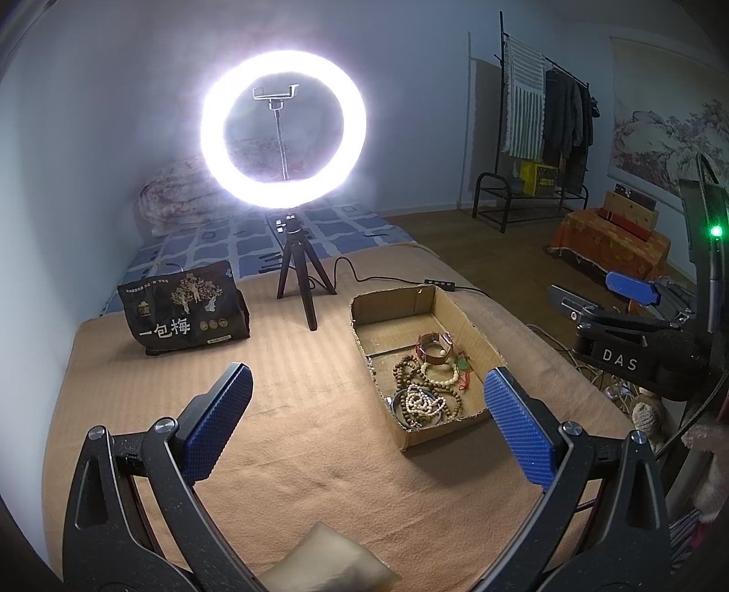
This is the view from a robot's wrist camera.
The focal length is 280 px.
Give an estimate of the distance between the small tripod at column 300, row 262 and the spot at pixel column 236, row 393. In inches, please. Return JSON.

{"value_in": 16}

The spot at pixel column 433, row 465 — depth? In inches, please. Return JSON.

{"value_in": 11}

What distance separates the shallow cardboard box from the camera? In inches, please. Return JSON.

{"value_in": 18}

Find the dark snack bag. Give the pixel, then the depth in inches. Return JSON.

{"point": [185, 314], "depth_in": 17}

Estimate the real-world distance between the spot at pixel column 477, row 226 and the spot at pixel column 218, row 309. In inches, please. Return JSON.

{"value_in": 74}

